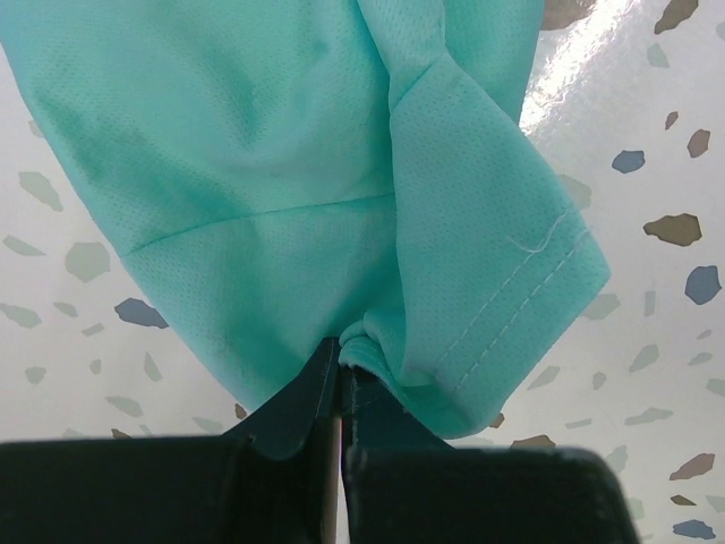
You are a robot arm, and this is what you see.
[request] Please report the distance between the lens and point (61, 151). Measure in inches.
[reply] roughly 5.3 inches
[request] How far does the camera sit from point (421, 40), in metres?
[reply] roughly 0.113 metres
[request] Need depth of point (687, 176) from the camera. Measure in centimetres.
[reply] roughly 14.1 centimetres
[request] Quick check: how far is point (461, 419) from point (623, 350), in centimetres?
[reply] roughly 9.3 centimetres
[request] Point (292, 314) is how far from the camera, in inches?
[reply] roughly 5.9 inches
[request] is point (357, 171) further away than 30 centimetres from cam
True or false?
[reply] false
